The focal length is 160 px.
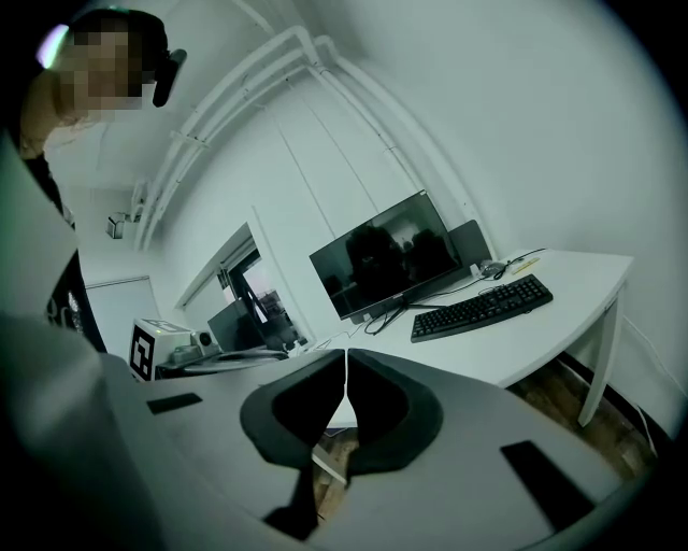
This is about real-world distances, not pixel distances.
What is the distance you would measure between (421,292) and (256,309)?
161.0 centimetres

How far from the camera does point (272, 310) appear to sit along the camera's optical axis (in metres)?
1.536

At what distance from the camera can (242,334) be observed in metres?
1.009

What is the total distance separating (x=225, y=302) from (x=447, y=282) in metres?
2.078

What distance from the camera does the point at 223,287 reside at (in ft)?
5.232

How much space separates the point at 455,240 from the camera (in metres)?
0.694

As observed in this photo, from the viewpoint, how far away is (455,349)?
1.184 ft

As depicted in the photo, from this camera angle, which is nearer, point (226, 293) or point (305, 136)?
point (305, 136)

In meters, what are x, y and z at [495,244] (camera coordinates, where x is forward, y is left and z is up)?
(0.708, -0.833, 0.153)

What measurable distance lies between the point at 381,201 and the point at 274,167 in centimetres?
86.5

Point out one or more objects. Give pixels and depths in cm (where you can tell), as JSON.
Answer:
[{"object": "keyboard", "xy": [484, 307], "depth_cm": 39.3}, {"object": "desk leg", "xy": [599, 361]}]

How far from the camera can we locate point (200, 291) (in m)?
1.715

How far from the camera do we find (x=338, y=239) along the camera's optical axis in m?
0.764

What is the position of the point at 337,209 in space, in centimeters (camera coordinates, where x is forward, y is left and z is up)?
(98.8, 4.8, 39.8)

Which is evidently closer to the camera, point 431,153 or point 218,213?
point 431,153

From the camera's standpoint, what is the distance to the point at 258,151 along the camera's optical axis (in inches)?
43.33

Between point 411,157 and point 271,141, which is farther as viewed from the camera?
point 271,141

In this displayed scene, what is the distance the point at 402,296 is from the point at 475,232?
19.07 inches
